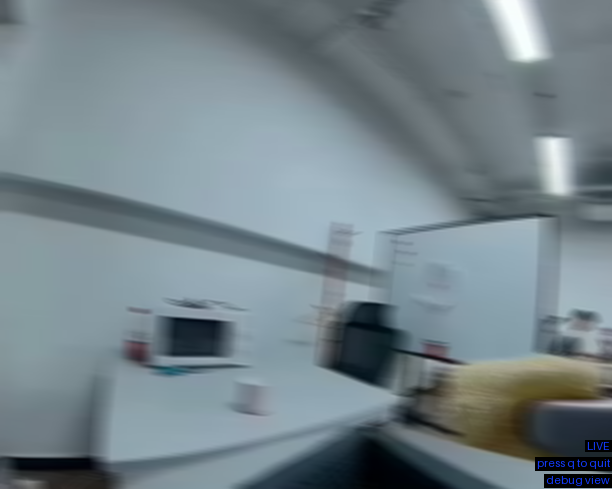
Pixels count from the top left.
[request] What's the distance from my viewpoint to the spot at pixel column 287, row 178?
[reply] 6.0 feet.
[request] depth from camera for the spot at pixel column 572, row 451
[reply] 0.2 feet.
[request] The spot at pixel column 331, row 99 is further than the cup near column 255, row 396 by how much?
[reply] 4.7 feet.
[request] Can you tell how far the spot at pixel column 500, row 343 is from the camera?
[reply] 3.5 feet.
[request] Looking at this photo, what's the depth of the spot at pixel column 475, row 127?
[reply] 8.3 feet.
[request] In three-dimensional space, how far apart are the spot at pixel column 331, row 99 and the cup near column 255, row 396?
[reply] 7.2 feet.
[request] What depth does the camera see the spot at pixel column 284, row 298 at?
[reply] 6.1 feet.
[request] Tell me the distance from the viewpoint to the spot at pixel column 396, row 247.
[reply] 6.2 feet.
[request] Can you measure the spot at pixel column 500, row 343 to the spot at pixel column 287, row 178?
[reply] 5.4 feet.
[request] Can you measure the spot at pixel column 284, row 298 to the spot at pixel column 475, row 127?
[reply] 8.9 feet.
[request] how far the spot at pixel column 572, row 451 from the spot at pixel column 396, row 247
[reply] 6.3 feet.
